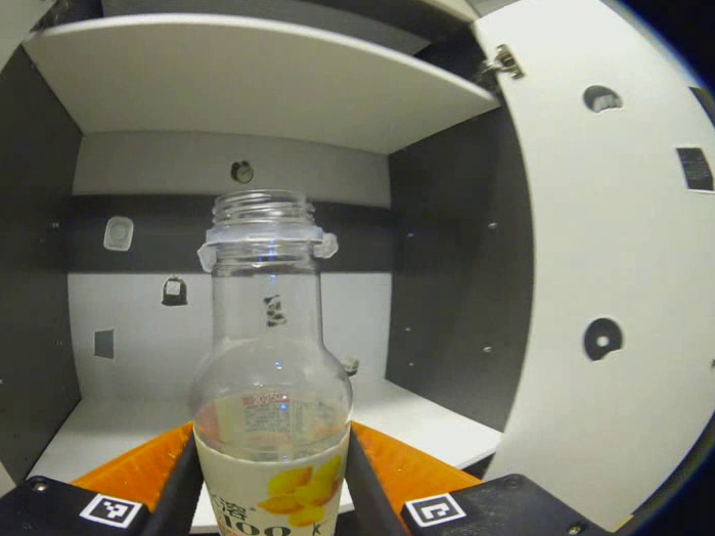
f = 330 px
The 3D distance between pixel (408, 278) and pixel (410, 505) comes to 17.3 inches.
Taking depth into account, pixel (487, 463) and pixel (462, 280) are 9.9 inches apart.
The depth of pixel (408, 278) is 19.7 inches.
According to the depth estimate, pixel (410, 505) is 2.7 inches from the camera.
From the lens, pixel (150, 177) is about 13.8 inches away.
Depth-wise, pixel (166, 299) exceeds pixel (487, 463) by 2.7 inches.
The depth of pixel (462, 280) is 15.8 inches.
